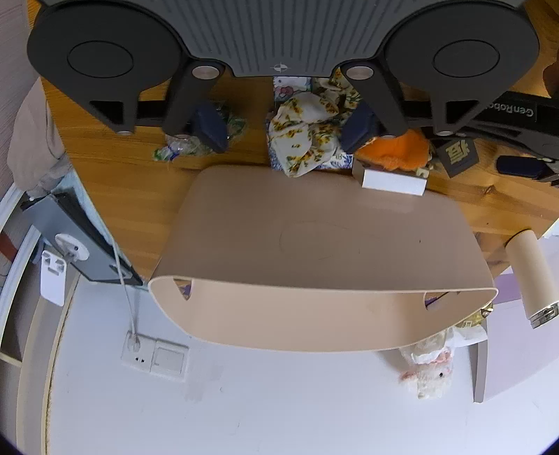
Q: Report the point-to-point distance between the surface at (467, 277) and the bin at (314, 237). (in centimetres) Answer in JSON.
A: {"value_cm": 12.3}
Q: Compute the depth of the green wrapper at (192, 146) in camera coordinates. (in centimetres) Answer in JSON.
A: {"value_cm": 19.0}
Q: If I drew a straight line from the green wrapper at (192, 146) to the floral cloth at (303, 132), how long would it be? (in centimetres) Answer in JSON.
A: {"value_cm": 9.2}
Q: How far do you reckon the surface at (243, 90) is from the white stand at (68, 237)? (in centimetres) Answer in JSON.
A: {"value_cm": 51.8}
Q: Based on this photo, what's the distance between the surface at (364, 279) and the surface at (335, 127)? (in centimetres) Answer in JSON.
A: {"value_cm": 9.1}
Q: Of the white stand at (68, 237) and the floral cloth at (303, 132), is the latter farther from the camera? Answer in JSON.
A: {"value": false}
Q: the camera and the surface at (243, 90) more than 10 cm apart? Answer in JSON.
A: {"value": true}
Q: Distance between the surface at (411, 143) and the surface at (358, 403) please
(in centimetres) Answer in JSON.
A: {"value_cm": 59.4}
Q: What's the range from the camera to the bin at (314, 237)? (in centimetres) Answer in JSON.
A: {"value_cm": 16.3}
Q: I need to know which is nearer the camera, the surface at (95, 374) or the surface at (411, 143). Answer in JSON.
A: {"value": "surface at (411, 143)"}
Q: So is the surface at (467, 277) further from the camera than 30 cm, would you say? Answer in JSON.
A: {"value": false}
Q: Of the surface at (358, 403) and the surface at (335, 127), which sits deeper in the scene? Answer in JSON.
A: {"value": "surface at (358, 403)"}
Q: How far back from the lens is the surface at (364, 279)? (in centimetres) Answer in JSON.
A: {"value_cm": 14.4}
